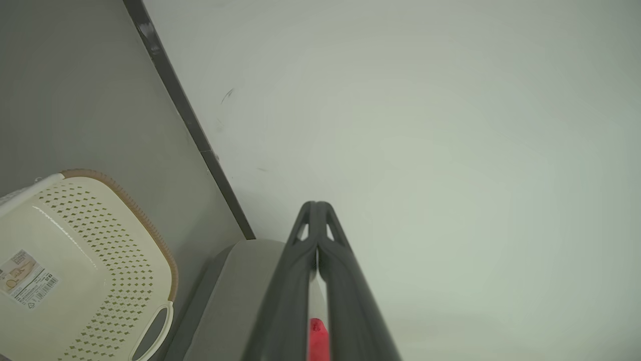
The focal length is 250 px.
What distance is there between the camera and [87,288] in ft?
1.476

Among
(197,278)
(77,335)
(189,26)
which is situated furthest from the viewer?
(197,278)

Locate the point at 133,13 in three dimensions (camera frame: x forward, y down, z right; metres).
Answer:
(0.608, -0.469, -0.492)

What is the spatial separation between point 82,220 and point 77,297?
0.630 ft

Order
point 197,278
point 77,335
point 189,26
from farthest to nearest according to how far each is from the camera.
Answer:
point 197,278, point 189,26, point 77,335

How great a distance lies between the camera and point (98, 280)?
0.448m

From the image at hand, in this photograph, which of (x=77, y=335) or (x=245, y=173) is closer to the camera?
(x=77, y=335)

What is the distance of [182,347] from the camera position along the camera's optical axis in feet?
1.887

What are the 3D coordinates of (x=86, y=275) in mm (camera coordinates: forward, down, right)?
(444, 161, -448)

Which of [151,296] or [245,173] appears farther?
[245,173]

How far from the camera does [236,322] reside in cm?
59.2

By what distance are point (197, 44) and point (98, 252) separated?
0.569 m

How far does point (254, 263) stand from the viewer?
708 millimetres

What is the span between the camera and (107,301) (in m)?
0.444

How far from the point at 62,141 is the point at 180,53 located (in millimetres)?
380

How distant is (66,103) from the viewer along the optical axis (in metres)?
0.443

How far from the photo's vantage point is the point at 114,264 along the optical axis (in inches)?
16.98

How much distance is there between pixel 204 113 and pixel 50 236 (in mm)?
471

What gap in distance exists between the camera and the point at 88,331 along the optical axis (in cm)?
42.6

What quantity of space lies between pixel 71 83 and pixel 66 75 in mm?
19

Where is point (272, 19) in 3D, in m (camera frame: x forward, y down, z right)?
(0.552, -0.397, -0.112)

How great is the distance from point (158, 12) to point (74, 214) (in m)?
0.568
